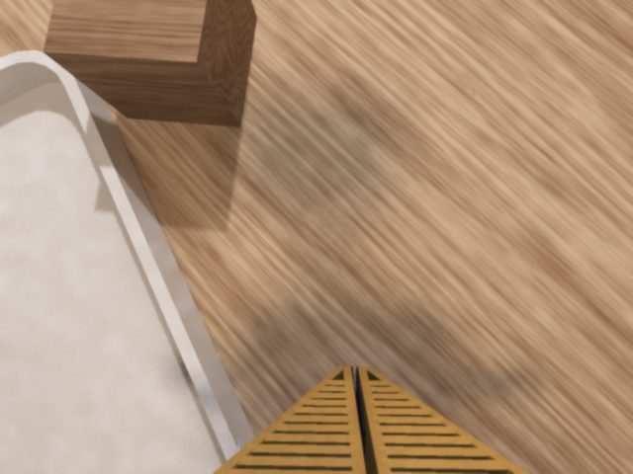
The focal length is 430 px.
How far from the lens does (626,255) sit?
15.8 centimetres

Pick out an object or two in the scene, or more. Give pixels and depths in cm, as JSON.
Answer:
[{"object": "block", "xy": [158, 55], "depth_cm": 13.0}]

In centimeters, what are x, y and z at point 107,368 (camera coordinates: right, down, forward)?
(-8.1, 5.1, 16.6)

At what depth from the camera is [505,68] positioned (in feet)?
0.56

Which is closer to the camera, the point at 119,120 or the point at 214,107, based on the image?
the point at 214,107

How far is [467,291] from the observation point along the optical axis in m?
0.16

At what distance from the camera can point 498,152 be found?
0.549ft

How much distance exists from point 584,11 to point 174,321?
0.20 metres

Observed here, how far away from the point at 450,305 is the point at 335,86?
0.10 m

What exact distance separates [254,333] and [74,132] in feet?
0.38

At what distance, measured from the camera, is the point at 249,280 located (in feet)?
0.56

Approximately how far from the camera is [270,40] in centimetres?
18.3

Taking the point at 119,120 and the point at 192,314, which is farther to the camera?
the point at 119,120

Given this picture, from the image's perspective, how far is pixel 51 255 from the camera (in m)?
0.17

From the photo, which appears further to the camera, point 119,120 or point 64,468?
point 119,120

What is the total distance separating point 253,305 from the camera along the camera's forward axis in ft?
0.55

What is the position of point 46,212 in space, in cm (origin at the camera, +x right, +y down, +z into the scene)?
(-11.2, -1.0, 17.8)

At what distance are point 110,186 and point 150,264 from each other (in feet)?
0.11
